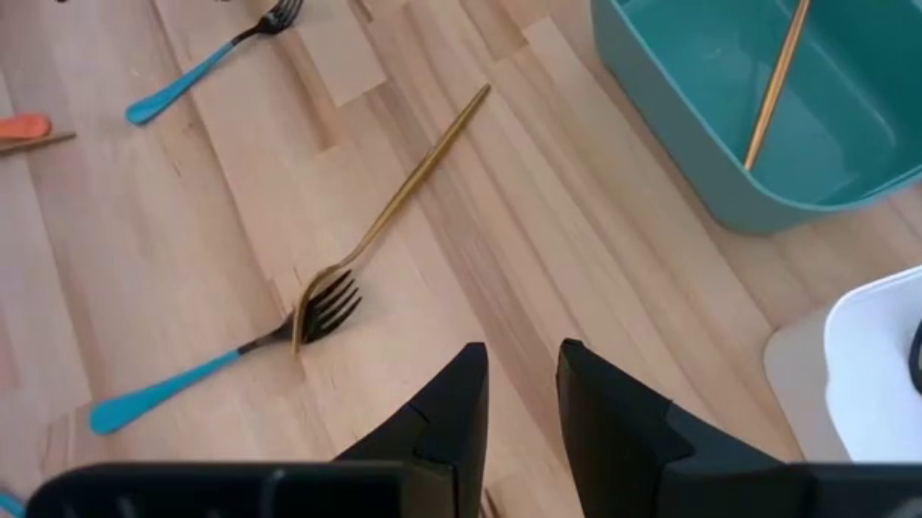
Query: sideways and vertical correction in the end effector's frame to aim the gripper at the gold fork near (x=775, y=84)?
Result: right 0.159 m, up 0.060 m
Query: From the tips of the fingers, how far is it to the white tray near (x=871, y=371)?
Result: 0.247 m
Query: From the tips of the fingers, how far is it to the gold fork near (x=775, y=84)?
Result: 0.266 m
